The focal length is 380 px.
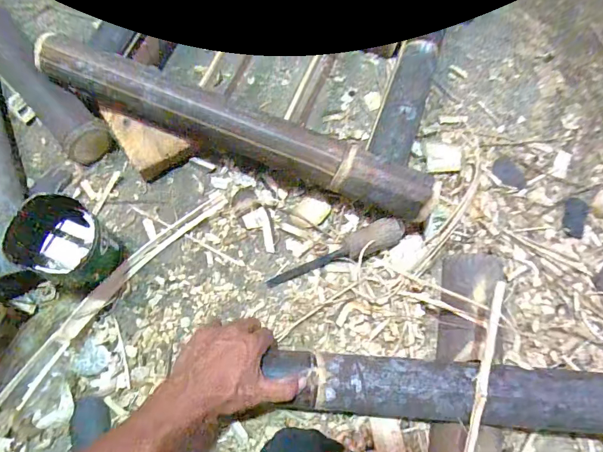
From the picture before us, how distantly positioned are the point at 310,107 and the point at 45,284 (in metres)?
0.49

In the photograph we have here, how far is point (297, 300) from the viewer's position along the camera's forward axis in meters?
0.54

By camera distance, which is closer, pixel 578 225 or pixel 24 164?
pixel 24 164

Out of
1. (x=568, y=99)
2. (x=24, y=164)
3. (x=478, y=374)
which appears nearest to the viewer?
(x=478, y=374)

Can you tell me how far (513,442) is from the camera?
1.681 ft

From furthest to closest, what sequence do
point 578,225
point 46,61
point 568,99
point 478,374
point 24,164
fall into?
1. point 568,99
2. point 578,225
3. point 24,164
4. point 46,61
5. point 478,374

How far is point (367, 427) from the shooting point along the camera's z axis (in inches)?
19.34

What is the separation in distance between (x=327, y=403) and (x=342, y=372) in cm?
3.8

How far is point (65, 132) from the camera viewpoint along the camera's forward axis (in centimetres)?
56.9

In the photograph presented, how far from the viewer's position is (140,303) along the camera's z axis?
51.4 centimetres

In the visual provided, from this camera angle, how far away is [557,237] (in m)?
0.62

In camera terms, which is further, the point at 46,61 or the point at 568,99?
the point at 568,99

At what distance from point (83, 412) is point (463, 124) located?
0.72 metres

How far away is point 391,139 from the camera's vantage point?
0.53 metres

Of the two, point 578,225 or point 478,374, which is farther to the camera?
point 578,225

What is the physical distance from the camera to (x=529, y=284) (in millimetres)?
590

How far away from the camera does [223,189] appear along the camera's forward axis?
0.58 m

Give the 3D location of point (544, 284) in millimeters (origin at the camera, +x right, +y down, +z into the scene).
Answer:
(361, 87, 594)

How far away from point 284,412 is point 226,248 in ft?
0.77

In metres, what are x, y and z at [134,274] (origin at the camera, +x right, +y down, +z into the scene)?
(-0.239, 0.069, 0.526)

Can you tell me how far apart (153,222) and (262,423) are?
31.8 centimetres

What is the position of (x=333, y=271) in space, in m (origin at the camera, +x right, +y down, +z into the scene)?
(0.045, 0.067, 0.562)

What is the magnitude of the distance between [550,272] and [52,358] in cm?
70.4
